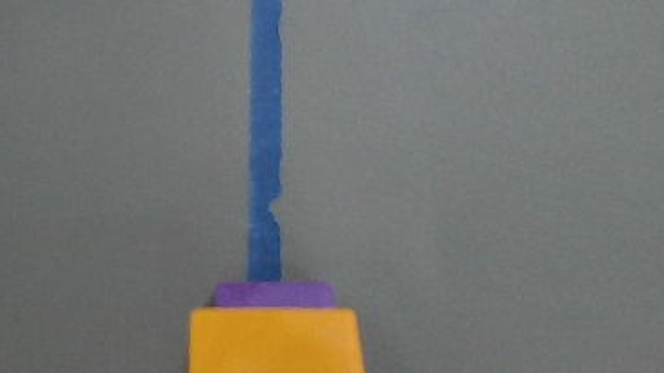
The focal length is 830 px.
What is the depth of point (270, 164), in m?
0.250
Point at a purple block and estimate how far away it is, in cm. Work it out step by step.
Location: (234, 294)
Edges: (214, 294), (334, 294)
Size in the image = 334 - 214 = 120 px
True size ≈ 3.2 cm
Depth = focal length · true size / size in the image = 830 · 3.2 / 120 = 22.1 cm
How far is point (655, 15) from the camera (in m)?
0.265
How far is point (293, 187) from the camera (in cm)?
24.9
